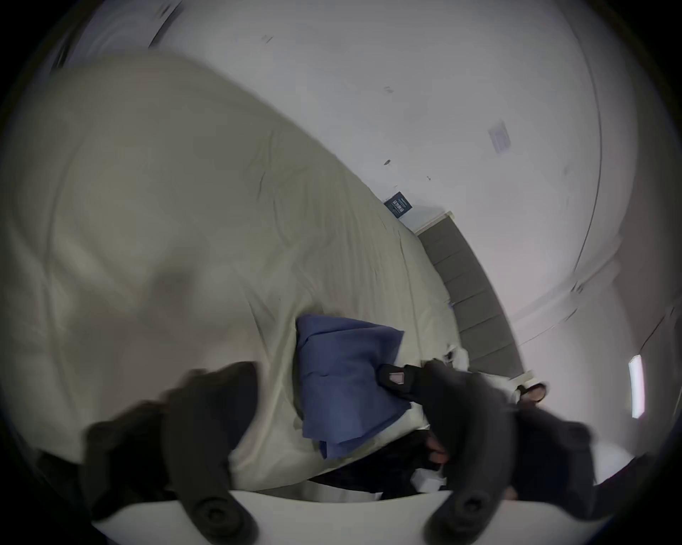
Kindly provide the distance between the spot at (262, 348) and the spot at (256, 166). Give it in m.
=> 0.332m
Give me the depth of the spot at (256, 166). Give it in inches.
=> 13.2in
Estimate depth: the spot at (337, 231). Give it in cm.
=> 46.4cm
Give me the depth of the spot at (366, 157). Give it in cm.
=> 105.1cm
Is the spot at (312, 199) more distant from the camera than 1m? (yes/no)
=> no
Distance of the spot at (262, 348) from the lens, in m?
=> 0.194m
